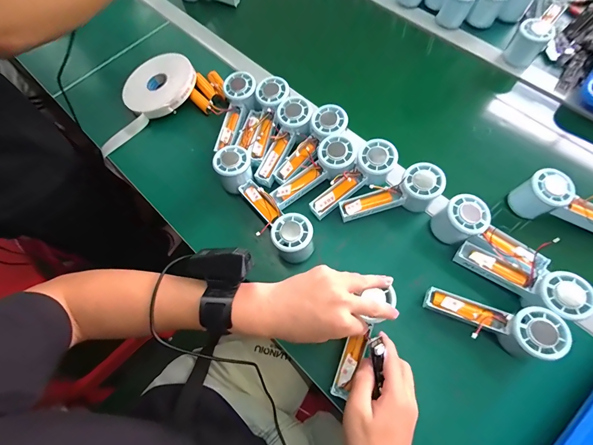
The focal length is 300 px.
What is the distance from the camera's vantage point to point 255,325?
12.42 inches

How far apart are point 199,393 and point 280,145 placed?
1.264ft

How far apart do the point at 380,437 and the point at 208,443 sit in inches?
8.11

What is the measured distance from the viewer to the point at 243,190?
480 mm

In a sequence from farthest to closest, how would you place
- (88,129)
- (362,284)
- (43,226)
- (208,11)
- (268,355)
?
(88,129) > (208,11) > (43,226) > (268,355) > (362,284)

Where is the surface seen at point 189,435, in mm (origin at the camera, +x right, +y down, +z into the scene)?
(-126, 253, 356)

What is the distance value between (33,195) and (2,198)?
0.040 metres

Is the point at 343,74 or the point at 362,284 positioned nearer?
the point at 362,284

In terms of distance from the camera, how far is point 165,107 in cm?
54.3

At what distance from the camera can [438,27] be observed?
64.8 centimetres

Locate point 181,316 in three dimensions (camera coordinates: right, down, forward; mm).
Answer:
(-125, 102, 327)

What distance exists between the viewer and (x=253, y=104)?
20.63 inches

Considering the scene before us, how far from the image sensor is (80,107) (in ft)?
2.426

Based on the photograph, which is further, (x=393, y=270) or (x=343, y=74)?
(x=343, y=74)

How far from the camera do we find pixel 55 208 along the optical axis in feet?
1.950

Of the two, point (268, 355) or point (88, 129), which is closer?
point (268, 355)

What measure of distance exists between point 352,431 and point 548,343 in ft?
0.804

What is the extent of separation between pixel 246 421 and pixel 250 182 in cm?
34.9

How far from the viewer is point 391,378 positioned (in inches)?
12.93

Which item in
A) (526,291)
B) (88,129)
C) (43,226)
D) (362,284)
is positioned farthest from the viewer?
(88,129)

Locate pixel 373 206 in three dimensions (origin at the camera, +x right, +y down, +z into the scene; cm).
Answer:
(11.6, -2.4, 45.2)

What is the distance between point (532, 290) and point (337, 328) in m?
0.272

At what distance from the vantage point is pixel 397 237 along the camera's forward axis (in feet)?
1.493
